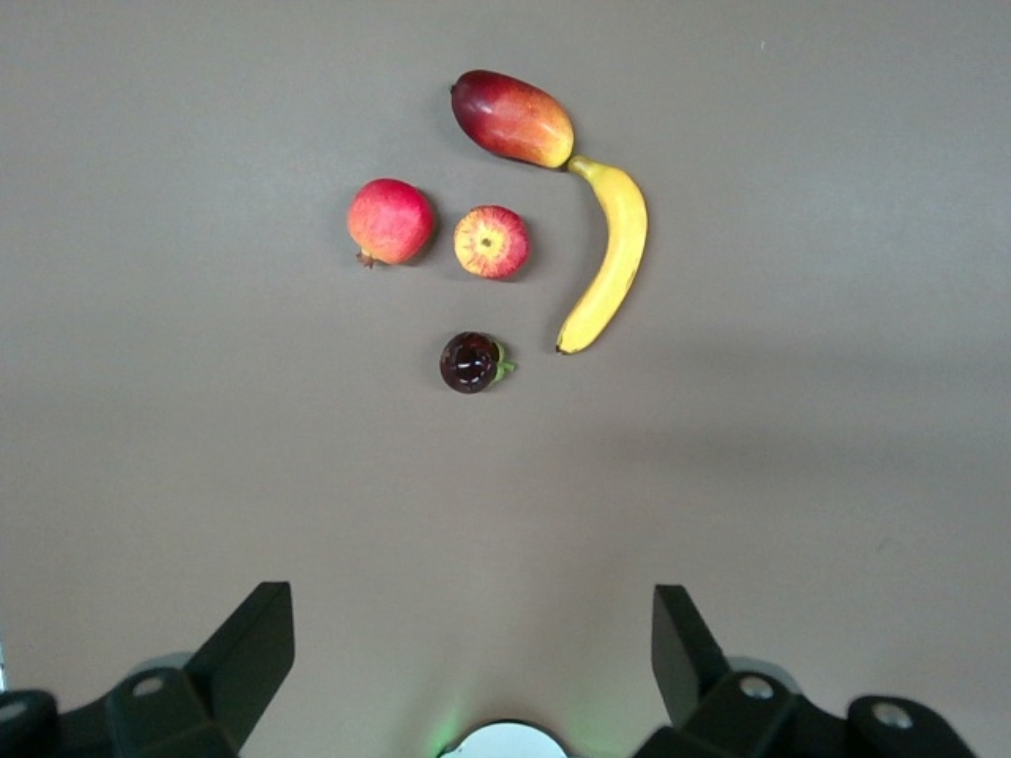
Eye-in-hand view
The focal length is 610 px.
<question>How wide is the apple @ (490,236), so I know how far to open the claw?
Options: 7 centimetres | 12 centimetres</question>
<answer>7 centimetres</answer>
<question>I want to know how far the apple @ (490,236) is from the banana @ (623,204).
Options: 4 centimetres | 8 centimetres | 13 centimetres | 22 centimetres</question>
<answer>13 centimetres</answer>
